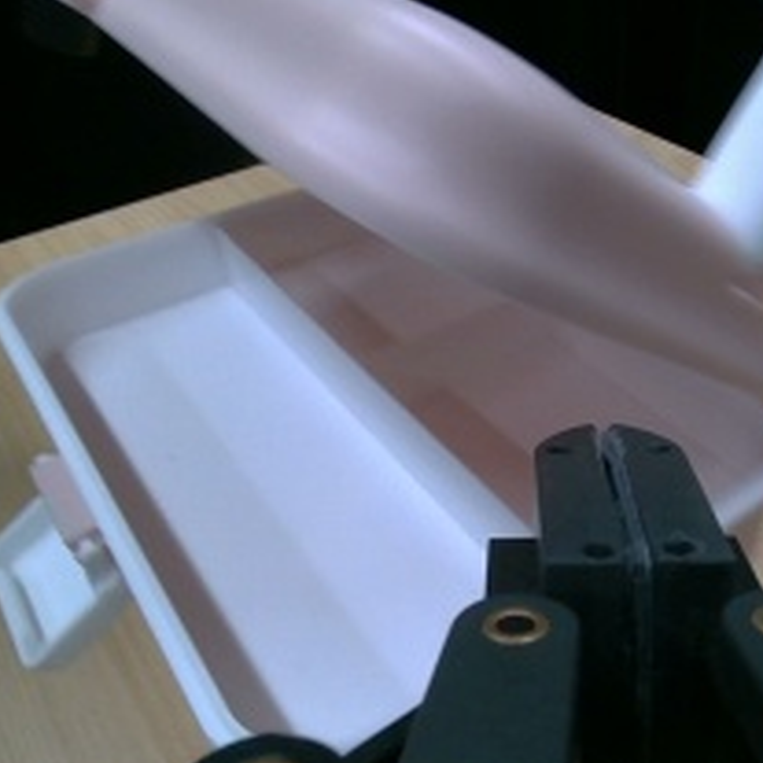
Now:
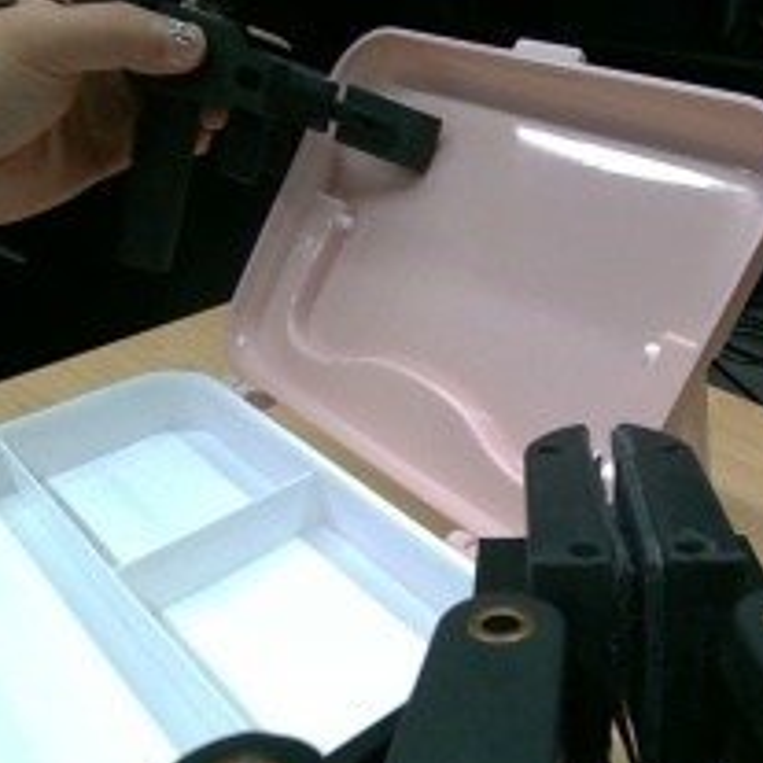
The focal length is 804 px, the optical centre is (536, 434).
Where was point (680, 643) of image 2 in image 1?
on the gripper
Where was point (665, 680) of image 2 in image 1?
on the gripper
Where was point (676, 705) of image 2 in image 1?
on the gripper
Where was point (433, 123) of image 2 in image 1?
out of view
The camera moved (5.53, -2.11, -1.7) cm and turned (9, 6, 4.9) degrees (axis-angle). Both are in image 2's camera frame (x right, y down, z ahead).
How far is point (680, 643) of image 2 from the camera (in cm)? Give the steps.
In image 1: it moves with the camera, so can't triangulate
Estimated depth ~ 7.7 cm
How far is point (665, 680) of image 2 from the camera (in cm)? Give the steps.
In image 1: it moves with the camera, so can't triangulate
Estimated depth ~ 7.7 cm
